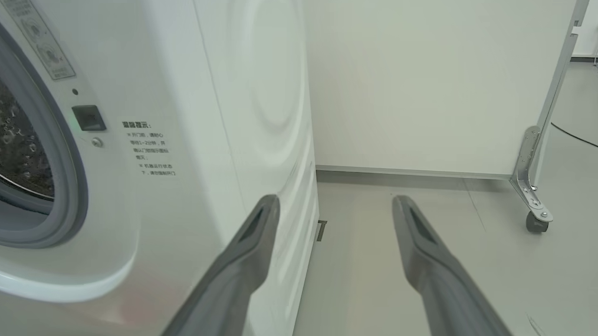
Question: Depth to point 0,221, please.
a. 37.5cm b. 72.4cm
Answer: a

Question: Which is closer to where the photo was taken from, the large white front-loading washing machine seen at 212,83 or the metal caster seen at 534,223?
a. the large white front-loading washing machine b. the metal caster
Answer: a

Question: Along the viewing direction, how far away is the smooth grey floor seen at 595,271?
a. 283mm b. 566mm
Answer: b

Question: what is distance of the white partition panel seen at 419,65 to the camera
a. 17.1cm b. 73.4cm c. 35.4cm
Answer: b

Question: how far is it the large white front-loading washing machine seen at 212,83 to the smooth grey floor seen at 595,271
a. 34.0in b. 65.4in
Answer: a

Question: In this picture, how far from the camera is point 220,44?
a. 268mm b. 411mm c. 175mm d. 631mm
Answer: a

